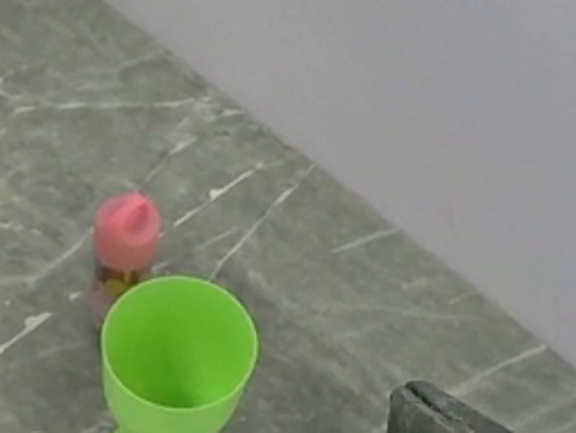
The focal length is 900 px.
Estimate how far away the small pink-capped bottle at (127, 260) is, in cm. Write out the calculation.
True size: about 3.7 cm
Opposite edges: (96, 258), (153, 262)
Size in pixels = sqrt((153 - 96)^2 + (262 - 258)^2) = 57 px
Depth = focal length * true size / size in pixels = 900 * 3.7 / 57 = 58.4 cm
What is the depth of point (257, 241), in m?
0.727
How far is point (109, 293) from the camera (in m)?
0.613
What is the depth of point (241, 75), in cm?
79.0
